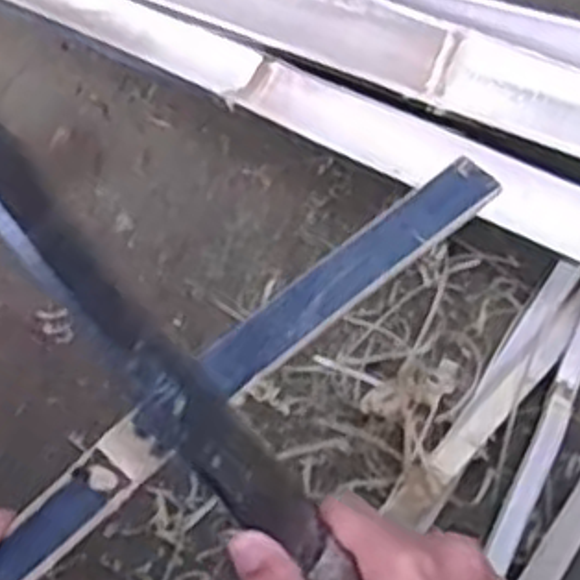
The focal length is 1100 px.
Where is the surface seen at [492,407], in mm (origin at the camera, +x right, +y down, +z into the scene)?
(187, 107, 1035)

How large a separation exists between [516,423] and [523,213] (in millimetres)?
201

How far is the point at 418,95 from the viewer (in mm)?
1119

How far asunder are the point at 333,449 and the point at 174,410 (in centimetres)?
67.5

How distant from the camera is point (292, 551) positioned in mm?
416

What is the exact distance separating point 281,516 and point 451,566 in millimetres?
64

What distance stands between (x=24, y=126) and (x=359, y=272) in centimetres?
83.1

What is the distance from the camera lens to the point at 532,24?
44.93 inches

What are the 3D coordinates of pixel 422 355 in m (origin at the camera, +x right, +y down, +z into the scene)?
(0.127, 0.061, 1.068)

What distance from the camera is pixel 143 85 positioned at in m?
1.19

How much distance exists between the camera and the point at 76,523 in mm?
408

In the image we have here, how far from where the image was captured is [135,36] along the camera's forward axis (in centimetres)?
120.3

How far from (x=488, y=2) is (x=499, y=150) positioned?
0.17 metres

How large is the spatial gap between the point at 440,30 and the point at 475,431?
1.353 feet

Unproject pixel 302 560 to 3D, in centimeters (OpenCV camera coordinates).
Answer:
(0.4, 9.8, 41.6)

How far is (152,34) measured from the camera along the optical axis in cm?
120.0

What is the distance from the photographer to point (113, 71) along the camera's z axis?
47.31 inches

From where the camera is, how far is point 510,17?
3.771 ft
